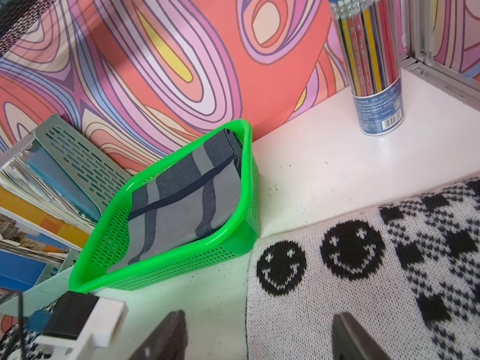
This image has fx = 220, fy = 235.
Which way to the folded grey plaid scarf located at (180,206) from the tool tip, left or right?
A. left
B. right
A
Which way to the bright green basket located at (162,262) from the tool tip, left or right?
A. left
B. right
A
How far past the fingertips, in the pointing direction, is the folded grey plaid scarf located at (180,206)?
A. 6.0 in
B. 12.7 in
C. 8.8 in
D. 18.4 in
B
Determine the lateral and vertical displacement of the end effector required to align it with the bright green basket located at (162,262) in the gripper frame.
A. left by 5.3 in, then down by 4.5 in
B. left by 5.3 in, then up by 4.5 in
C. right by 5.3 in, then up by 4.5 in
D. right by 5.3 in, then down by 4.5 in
A
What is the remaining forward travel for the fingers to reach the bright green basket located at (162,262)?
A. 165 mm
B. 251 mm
A
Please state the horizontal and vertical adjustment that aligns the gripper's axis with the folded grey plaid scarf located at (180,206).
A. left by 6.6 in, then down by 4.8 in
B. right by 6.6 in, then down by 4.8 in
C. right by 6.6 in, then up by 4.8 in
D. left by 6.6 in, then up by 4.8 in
A
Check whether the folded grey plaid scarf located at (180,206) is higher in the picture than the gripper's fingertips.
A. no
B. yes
B
